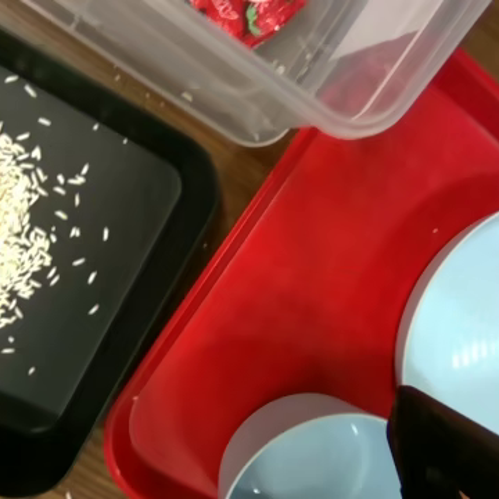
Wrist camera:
How far is the black tray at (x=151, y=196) laterally from where the fingertips are? I need it in centimetres. Answer: left: 1.7 centimeters
How should the jaws travel relative to themselves to get to the bowl at (x=305, y=452)? I need it in centimetres. Answer: right: 7.4 centimeters, down: 15.8 centimeters, forward: 12.1 centimeters
Estimate how much forward motion is left before the fingertips come level with the black tray. I need it in centimetres. Answer: 15.2 centimeters
